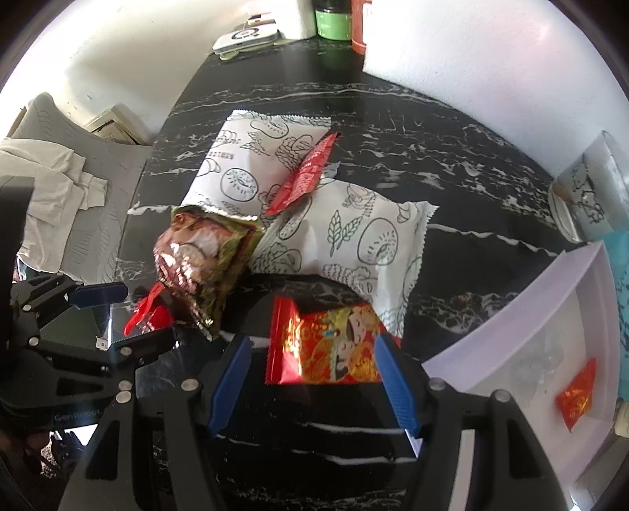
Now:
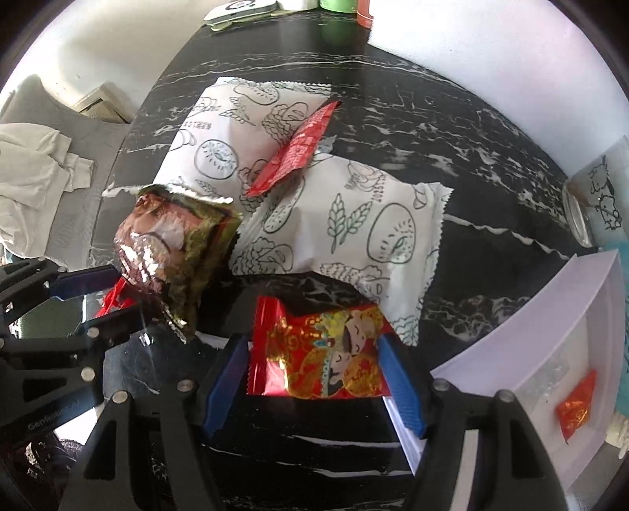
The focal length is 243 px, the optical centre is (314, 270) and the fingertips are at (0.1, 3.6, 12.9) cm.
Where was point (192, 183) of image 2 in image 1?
[218, 204]
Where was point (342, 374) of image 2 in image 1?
[347, 361]
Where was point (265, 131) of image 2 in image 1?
[278, 160]
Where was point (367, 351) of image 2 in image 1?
[368, 341]
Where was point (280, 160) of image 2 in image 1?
[292, 185]
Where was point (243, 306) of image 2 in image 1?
[262, 307]
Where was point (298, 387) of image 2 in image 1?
[310, 373]
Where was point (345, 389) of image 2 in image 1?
[350, 375]
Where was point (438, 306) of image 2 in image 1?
[430, 303]
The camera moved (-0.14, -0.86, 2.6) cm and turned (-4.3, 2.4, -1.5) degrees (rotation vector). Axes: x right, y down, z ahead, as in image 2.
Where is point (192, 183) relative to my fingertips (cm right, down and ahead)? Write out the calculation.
Same point in image 1: (218, 204)
Lens distortion: too large to triangulate
Estimated depth ≈ 11.0 cm
Right of the camera ≈ -6.4 cm
Down from the camera ≈ -4.6 cm
Offset = (right, down, depth) - fingertips = (-6.4, -4.6, 11.0) - (0.1, 3.6, 12.9) = (-6.5, -8.2, -1.9) cm
Would the fingertips close on that exact spot? no
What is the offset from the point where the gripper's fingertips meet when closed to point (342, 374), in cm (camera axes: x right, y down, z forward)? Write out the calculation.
Same point in image 1: (347, 361)
Lens distortion: small
Without the rotation = (347, 361) rotated by (4.3, -2.4, 1.5) degrees = (334, 341)
Shift in y = 341 - 374 = -33 px
Pixels from centre = 341 - 270 = 71 px
Depth = (focal length · move down - pixels from centre · move ahead) / shift = (243 · (-0.86) - 71 · 2.6) / (-33) = (-208.98 - 184.6) / (-33) = -393.58 / (-33) = 11.9 cm
Right of the camera ≈ 1.5 cm
Down from the camera ≈ 5.5 cm
Offset = (right, down, depth) - fingertips = (1.5, 5.5, 11.9) - (0.1, 3.6, 12.9) = (1.4, 1.9, -1.0) cm
Would the fingertips close on that exact spot? maybe
